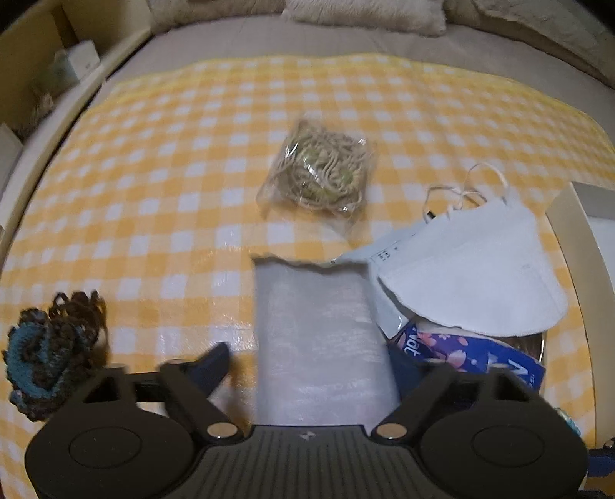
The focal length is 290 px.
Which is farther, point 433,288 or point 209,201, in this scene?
point 209,201

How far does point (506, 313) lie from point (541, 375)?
4.5 centimetres

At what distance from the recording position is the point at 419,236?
0.200m

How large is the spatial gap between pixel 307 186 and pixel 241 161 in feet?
0.282

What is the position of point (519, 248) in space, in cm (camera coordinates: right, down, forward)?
(15.3, -2.2, 16.6)

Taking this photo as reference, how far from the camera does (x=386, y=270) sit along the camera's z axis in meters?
0.191

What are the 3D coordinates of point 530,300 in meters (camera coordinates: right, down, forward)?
(0.143, 0.014, 0.145)

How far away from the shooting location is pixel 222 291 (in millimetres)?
192

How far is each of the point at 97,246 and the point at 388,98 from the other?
36.2 cm

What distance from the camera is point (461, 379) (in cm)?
8.4

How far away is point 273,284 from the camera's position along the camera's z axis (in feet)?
0.632

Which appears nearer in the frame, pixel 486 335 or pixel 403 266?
pixel 486 335

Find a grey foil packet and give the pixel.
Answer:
(319, 338)

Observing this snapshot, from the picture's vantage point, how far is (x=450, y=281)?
166 millimetres

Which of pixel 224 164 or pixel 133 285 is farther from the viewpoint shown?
pixel 224 164

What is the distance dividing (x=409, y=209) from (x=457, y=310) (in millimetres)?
113

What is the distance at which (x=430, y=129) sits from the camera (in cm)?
27.7

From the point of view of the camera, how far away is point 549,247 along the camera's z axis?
20.8 centimetres
